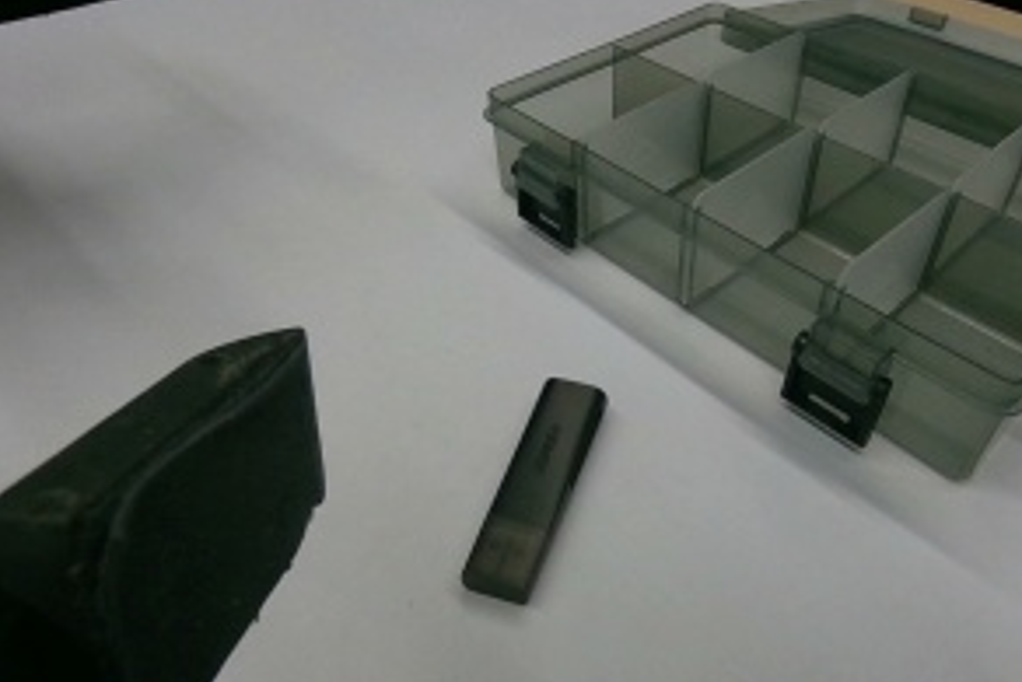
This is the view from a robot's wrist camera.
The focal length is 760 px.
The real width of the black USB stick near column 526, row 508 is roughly 17 millimeters.
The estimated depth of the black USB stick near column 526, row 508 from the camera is 182 millimeters.
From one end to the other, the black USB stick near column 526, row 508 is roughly 60 millimeters.
